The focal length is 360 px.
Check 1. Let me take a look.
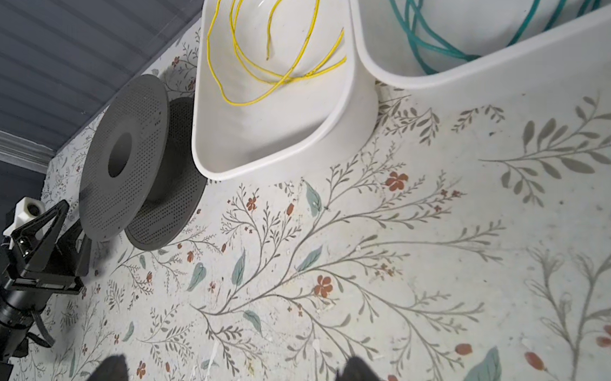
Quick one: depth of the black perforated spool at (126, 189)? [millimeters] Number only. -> 374
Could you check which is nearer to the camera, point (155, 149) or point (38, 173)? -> point (155, 149)
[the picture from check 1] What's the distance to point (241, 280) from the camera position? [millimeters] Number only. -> 333
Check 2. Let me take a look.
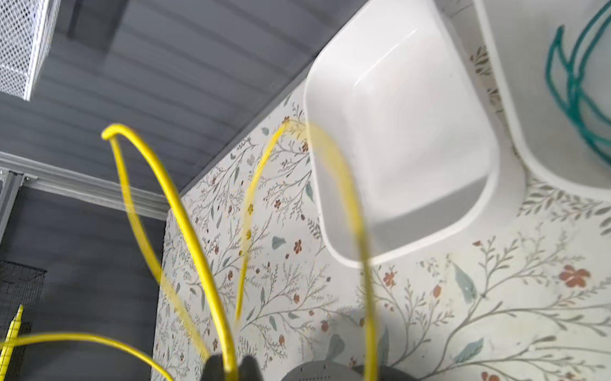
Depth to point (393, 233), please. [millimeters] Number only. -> 376
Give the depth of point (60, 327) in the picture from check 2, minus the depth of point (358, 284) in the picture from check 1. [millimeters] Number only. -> 436
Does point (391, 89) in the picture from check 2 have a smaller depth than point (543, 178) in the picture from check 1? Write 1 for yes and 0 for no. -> 0
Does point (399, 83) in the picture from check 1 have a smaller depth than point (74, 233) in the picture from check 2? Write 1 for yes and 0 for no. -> 1
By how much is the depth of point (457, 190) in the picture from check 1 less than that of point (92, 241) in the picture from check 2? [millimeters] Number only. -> 556
